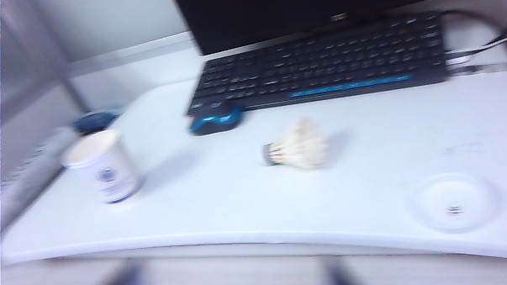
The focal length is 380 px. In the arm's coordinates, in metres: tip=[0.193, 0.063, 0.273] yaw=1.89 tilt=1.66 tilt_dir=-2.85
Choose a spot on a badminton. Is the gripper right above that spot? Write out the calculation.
Badminton: at (296, 145)
Where the gripper would land: below the picture
Error right in the picture ≈ -0.025 m
Error up in the picture ≈ 0.318 m
Picture right, in the arm's axes = (cos(yaw), sin(yaw)) = (cos(1.89), sin(1.89)) = (-0.314, 0.949)
Picture up, in the arm's axes = (-sin(yaw), cos(yaw)) = (-0.949, -0.314)
Move = error right × picture right + error up × picture up = -0.025 × (-0.314, 0.949) + 0.318 × (-0.949, -0.314) = (-0.294, -0.124) m
Goal = tip + move = (0.193, 0.063) + (-0.294, -0.124) = (-0.101, -0.061) m
Distance to move = √((-0.294)² + (-0.124)²) = 0.319 m
Lined up (within 0.02 m)? 0.319 ≥ 0.02, so no
